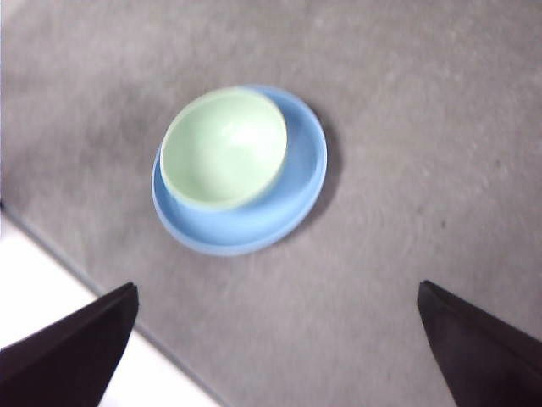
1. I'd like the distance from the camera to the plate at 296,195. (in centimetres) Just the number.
40.0
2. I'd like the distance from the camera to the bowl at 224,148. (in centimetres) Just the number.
43.4
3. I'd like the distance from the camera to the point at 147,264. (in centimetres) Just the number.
42.3
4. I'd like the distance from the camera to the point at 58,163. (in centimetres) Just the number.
50.6
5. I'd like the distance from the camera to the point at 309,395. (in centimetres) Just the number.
33.9
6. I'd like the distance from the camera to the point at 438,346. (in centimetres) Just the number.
10.9
